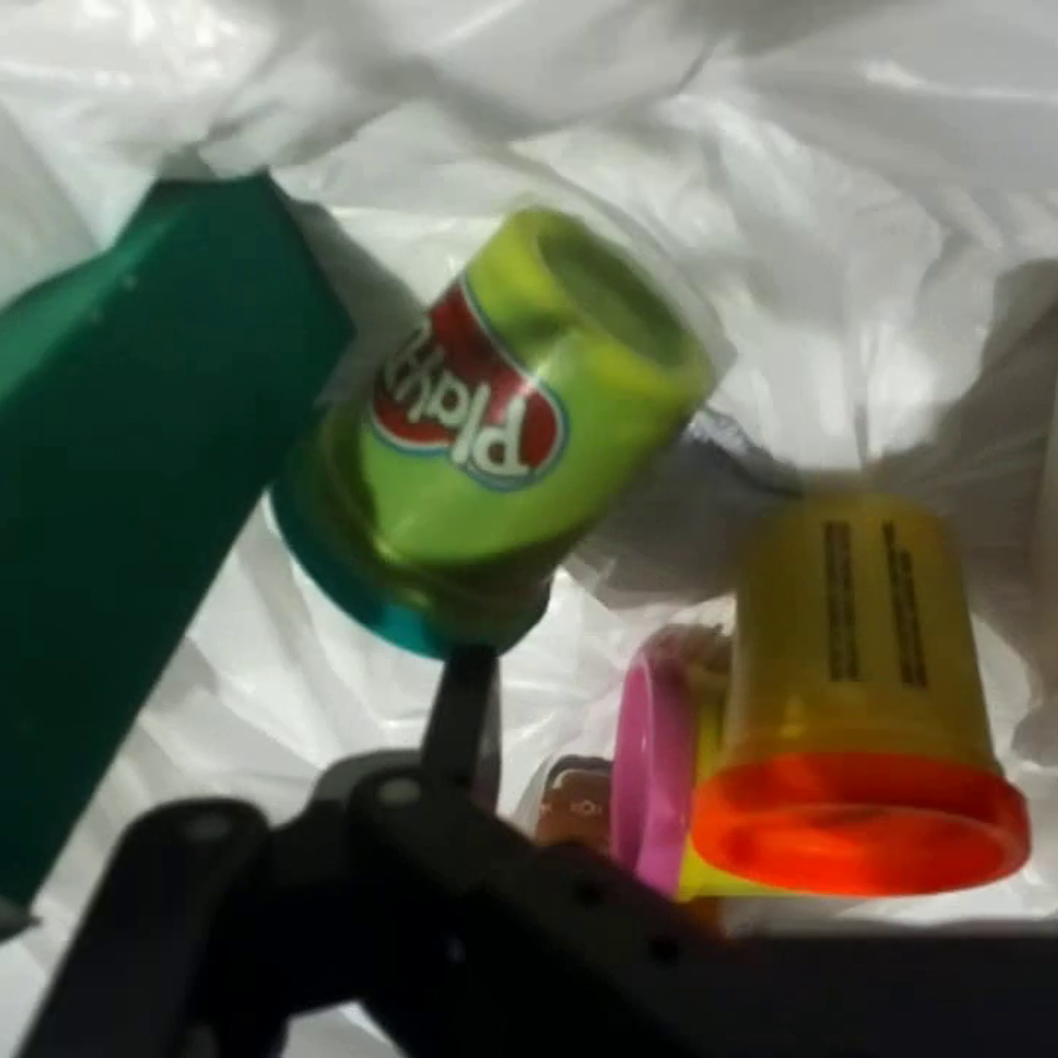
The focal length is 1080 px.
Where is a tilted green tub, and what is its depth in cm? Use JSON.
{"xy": [482, 426], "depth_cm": 14.8}
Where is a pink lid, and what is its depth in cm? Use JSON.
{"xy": [651, 766], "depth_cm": 20.2}
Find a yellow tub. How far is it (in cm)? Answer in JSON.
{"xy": [857, 631], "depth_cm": 16.8}
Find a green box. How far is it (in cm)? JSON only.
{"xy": [12, 484], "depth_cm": 11.5}
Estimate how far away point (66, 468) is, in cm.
12.2
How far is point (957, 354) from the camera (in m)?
0.166
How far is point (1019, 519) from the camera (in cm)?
18.6
